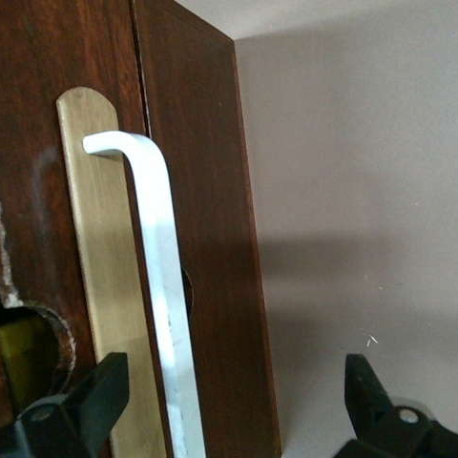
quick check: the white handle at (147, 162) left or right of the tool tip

Left

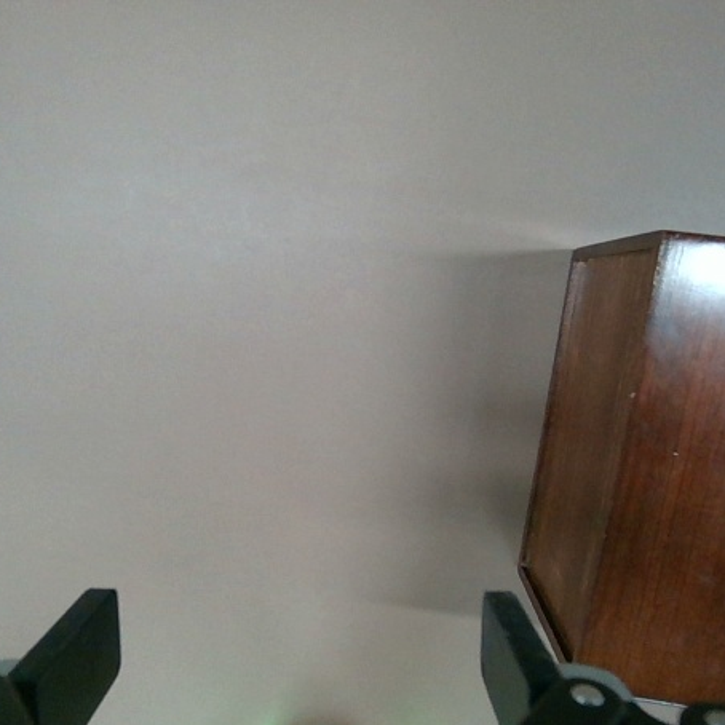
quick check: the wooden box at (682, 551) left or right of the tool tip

Right

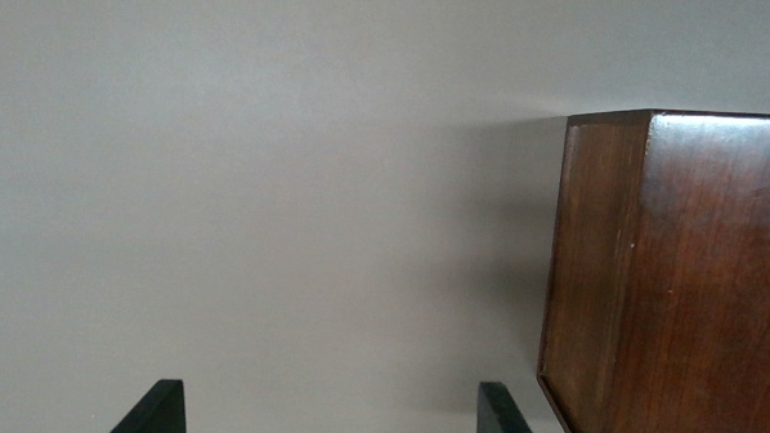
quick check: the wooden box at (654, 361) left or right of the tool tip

Right

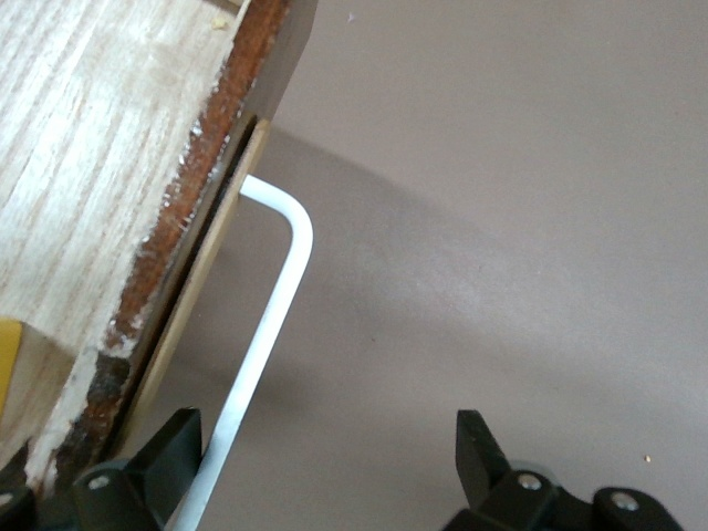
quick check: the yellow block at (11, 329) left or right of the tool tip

Left

